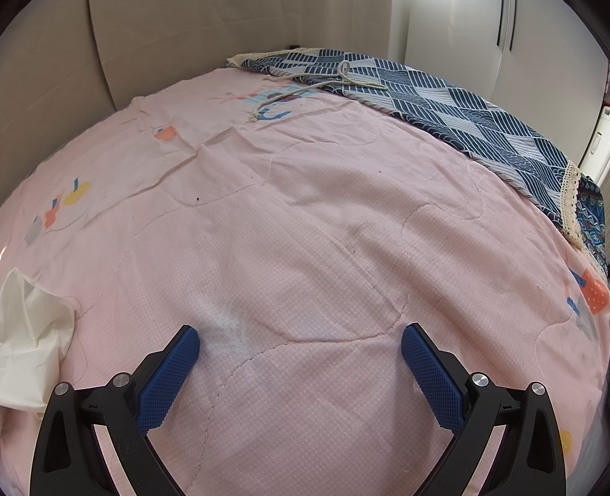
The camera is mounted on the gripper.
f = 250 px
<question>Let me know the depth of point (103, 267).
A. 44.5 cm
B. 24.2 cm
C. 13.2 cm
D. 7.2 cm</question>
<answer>C</answer>
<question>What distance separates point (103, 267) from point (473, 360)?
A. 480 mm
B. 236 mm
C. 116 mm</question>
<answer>B</answer>
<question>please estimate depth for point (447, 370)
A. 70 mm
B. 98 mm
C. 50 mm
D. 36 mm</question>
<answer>A</answer>
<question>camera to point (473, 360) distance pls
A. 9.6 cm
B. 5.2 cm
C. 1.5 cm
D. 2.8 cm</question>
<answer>A</answer>
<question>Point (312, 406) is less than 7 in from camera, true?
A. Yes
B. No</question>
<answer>A</answer>
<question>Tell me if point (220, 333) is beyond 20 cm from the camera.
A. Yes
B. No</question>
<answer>B</answer>
